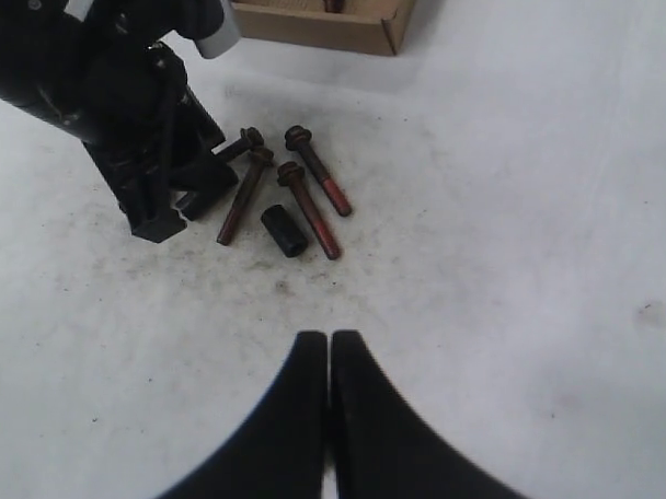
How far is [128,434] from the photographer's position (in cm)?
36.2

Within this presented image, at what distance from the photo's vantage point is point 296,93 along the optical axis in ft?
1.292

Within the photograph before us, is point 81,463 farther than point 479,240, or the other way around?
point 81,463

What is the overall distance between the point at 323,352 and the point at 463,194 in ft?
0.831

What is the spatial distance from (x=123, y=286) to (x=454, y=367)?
0.241 meters

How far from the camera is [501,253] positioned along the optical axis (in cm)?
32.0

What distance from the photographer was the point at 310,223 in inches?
13.96

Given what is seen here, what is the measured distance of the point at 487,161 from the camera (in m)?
0.337

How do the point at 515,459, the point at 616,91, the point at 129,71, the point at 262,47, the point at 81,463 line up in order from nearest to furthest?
the point at 129,71 < the point at 515,459 < the point at 616,91 < the point at 81,463 < the point at 262,47

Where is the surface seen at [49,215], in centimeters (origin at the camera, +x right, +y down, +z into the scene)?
(-22.8, -2.8, 43.3)

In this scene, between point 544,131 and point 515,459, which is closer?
point 515,459

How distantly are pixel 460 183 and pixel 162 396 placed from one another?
0.786 feet

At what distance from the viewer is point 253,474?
6.7 cm

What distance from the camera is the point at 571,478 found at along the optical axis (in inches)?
11.10

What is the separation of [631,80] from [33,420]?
0.455m

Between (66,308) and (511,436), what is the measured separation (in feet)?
1.045

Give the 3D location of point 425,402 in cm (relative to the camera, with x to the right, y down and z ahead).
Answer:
(5.3, 8.7, 31.2)

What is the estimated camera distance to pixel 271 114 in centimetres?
39.6

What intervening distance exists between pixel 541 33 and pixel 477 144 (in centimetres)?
8.7

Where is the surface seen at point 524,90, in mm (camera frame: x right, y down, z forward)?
(123, -102, 342)

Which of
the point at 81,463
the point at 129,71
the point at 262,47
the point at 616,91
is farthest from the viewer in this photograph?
the point at 262,47

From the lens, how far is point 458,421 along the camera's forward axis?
30.5cm

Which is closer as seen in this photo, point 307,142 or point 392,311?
point 392,311
